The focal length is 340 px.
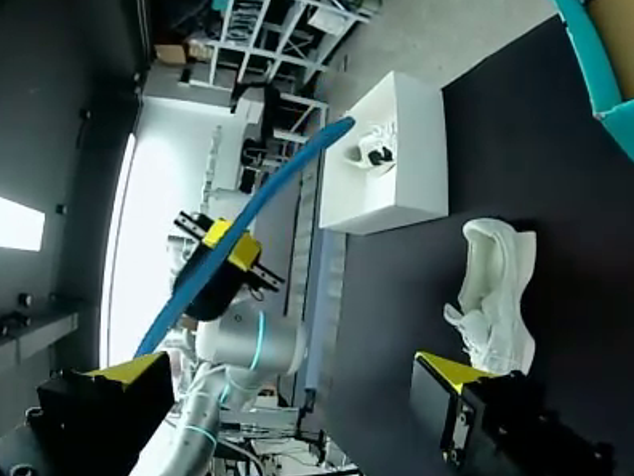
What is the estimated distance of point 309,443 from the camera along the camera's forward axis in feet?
6.290

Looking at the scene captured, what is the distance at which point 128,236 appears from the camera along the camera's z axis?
4.372 metres

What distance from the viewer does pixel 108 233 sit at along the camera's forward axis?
13.586 ft

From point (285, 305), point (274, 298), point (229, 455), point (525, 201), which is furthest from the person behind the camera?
point (229, 455)

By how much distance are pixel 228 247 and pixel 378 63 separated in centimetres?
298.1

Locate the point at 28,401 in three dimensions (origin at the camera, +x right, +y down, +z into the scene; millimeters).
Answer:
(-3637, 2129, 2713)

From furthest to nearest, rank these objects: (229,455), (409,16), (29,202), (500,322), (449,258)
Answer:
(29,202) → (409,16) → (229,455) → (449,258) → (500,322)

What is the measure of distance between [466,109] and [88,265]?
506.1 centimetres

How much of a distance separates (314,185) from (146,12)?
13.132 feet

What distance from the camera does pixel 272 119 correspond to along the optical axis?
3.475m

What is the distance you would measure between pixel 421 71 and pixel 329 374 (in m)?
2.027

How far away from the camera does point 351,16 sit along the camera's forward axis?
9.335 feet

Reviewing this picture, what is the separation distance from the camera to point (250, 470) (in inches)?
74.62

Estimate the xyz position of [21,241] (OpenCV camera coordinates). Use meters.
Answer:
(-1.938, 0.025, 1.587)

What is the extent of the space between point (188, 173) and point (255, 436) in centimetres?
384.1

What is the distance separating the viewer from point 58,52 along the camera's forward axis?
2535 millimetres

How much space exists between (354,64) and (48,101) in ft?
11.551

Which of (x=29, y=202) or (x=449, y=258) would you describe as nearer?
(x=449, y=258)

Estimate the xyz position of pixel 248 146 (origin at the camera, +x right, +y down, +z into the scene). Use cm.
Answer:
(-73.6, -100.0, 353.8)

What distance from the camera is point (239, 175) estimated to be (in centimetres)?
448.5

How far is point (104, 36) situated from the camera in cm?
306.8

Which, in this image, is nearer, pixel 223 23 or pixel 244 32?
pixel 223 23

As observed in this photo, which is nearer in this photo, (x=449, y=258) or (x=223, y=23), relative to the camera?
(x=449, y=258)
